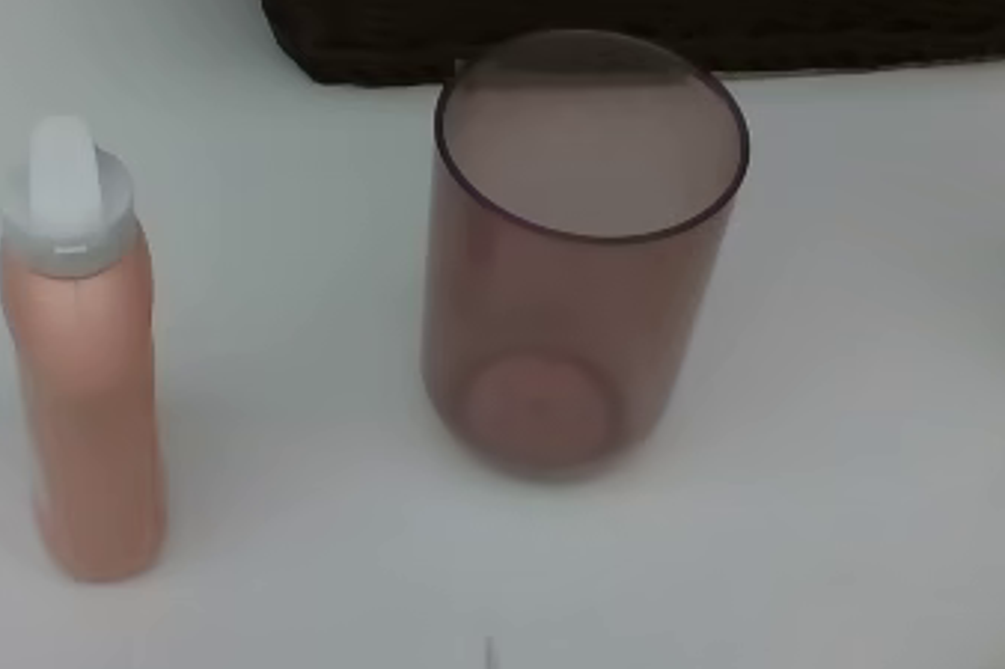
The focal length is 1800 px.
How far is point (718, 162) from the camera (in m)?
0.408
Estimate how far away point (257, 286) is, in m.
0.504
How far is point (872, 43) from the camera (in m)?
0.545
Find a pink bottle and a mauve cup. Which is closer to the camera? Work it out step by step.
Pink bottle: at (75, 266), depth: about 37.3 cm
Mauve cup: at (593, 153), depth: about 43.9 cm
Compare the depths: 37.3 < 43.9
Closer to the camera: pink bottle
